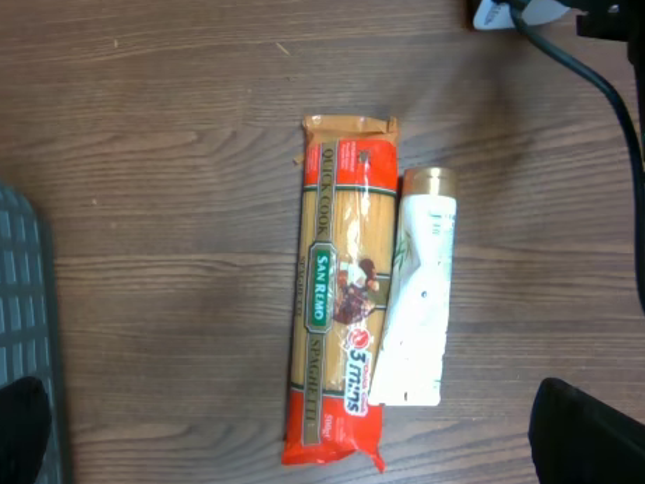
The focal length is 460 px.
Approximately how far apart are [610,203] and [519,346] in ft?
0.530

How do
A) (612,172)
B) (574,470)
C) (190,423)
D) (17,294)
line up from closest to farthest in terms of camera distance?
(574,470) → (17,294) → (190,423) → (612,172)

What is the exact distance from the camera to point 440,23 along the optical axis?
18.25 inches

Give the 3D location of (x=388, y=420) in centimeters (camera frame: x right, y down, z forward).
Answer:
(6.0, 16.7, 43.0)

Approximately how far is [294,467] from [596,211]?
37.5 cm

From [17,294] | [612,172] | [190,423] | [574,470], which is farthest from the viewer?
[612,172]

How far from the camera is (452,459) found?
429mm

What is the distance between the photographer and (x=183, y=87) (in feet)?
1.475

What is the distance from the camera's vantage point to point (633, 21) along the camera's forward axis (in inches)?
10.87

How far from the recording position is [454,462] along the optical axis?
0.429 meters

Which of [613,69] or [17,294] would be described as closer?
[17,294]

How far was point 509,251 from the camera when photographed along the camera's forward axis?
0.447m

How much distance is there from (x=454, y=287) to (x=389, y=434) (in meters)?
0.150

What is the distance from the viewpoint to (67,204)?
17.17 inches

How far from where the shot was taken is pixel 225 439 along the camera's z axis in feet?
1.390

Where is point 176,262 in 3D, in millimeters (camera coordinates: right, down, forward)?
(-143, 20, 435)

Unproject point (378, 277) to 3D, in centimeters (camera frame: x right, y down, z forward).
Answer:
(4.8, 3.1, 40.7)

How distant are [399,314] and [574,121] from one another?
0.852 ft

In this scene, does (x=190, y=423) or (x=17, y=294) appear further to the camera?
(x=190, y=423)

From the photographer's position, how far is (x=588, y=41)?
0.466 meters

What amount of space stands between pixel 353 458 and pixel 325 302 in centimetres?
15.3

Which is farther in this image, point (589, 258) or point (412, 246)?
point (589, 258)

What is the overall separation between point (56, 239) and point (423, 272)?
1.164 ft
